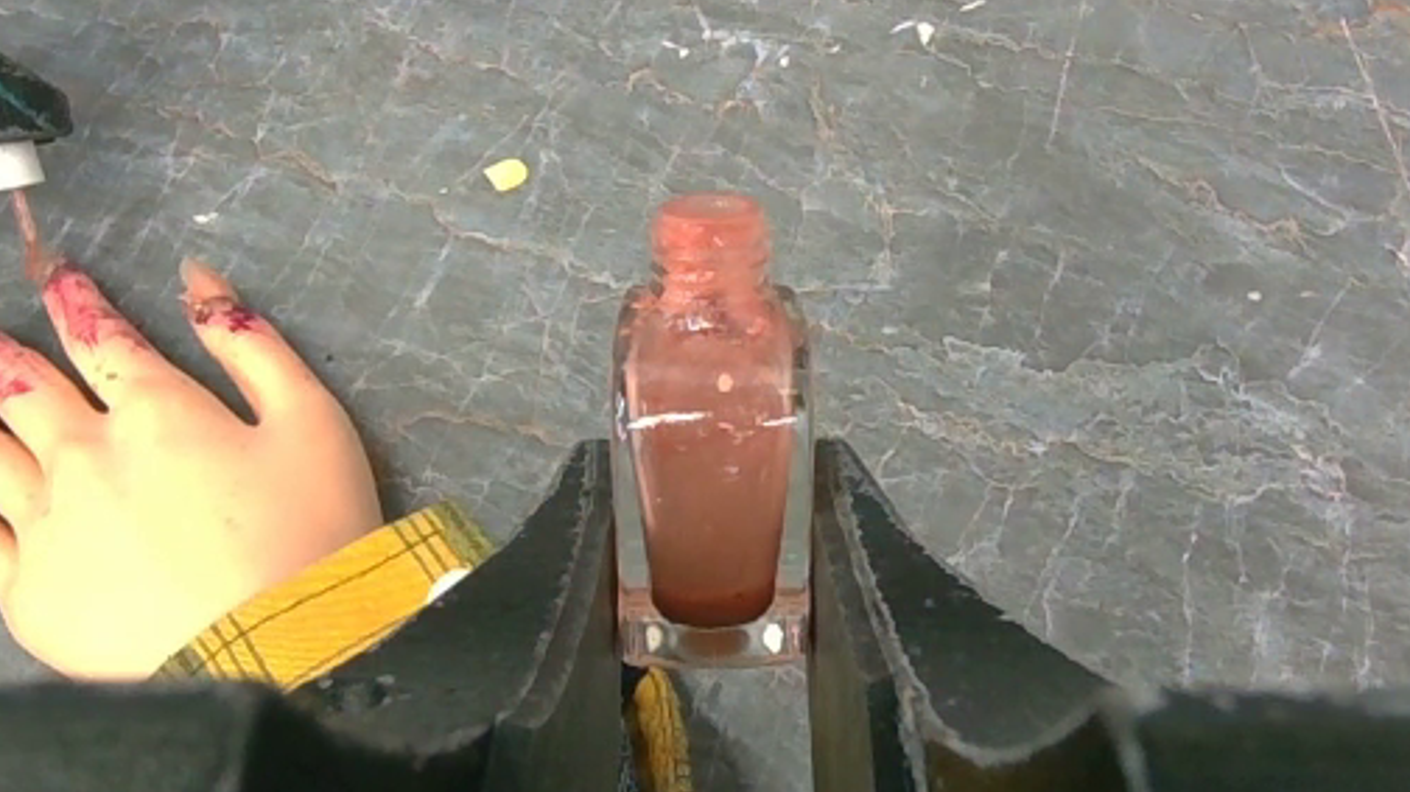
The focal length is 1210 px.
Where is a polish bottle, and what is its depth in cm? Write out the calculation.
Pixel: (711, 465)
Edges: (711, 194), (711, 664)
Size in the image = 664 - 194 = 470 px
True size: about 4.8 cm
Depth = focal length * true size / size in the image = 1210 * 4.8 / 470 = 12.4 cm
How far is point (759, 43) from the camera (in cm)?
36.6
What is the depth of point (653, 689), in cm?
24.6
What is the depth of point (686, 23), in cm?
37.5
